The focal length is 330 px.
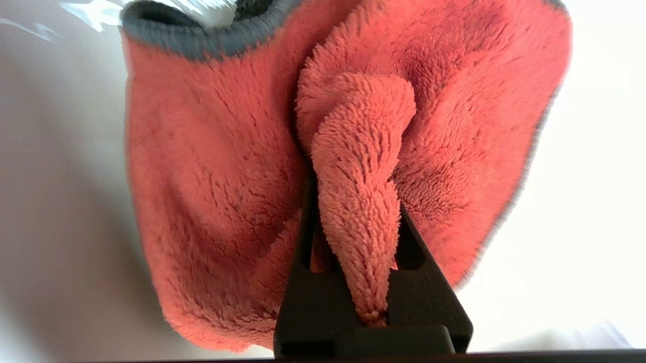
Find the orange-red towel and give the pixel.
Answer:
(211, 166)

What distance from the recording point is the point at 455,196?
0.416ft

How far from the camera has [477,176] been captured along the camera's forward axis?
0.422ft

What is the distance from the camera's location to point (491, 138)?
0.129 meters
